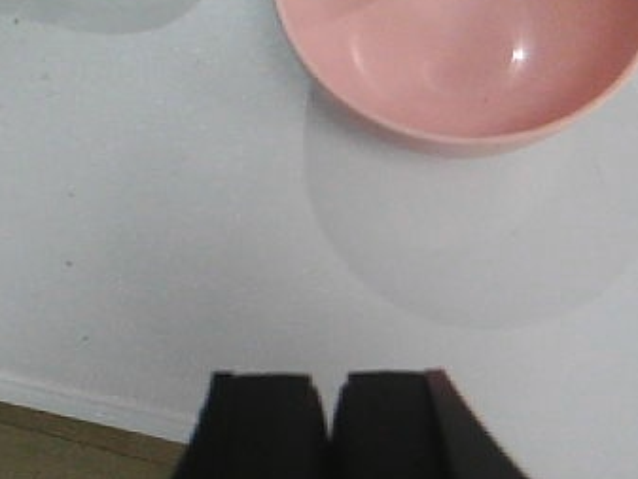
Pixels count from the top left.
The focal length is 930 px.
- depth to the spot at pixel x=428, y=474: 93 mm
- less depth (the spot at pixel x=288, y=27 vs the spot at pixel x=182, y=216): the spot at pixel x=288, y=27
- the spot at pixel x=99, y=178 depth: 360 mm
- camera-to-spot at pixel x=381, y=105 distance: 354 mm
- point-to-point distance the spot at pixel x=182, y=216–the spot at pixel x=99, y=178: 36 mm
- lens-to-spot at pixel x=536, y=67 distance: 359 mm
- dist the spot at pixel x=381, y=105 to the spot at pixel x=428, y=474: 272 mm
